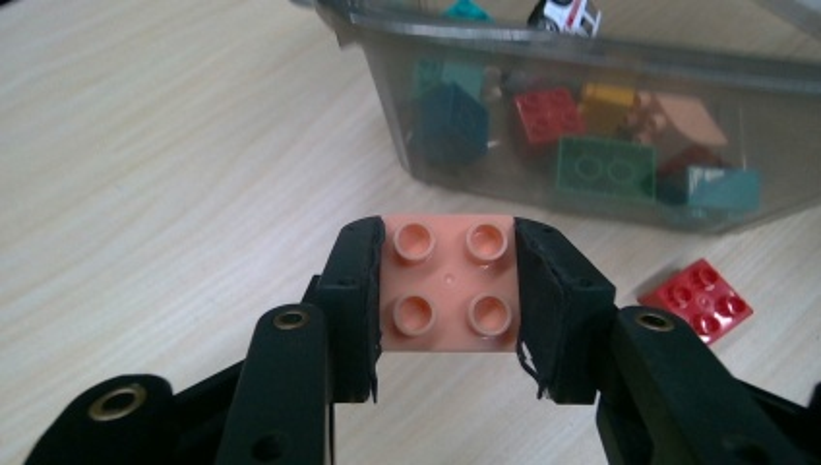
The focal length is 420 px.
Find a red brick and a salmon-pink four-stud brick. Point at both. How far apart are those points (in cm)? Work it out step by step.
Red brick: at (698, 297), depth: about 19.4 cm
Salmon-pink four-stud brick: at (448, 285), depth: about 9.8 cm
Difference across the image: about 12.6 cm
Depth difference = 19.4 - 9.8 = 9.6 cm
Straight-line distance = sqrt(difference across the image^2 + depth difference^2) = sqrt(12.6^2 + 9.6^2) = 15.8 cm
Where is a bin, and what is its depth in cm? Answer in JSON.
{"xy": [599, 59], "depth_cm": 11.0}
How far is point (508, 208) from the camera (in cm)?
23.7
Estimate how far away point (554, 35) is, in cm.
11.3
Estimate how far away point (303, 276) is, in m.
0.23
